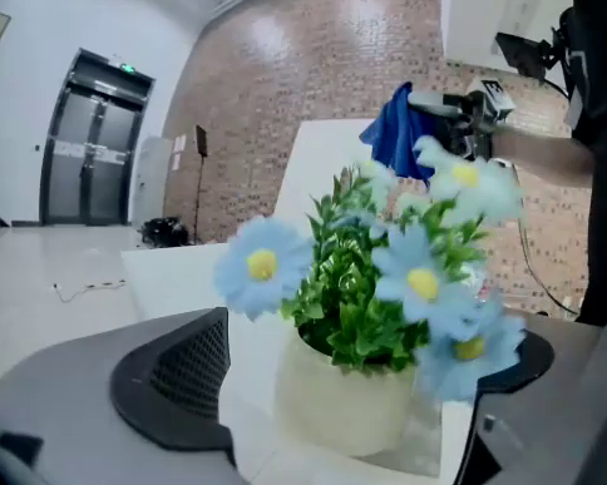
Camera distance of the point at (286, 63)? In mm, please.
1823 millimeters
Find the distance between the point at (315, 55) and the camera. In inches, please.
63.7 inches
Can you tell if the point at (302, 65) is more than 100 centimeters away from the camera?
yes
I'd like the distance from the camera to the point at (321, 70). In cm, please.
160.4 centimeters
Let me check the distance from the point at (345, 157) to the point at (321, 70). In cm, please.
117.8 centimeters
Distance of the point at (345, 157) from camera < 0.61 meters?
no
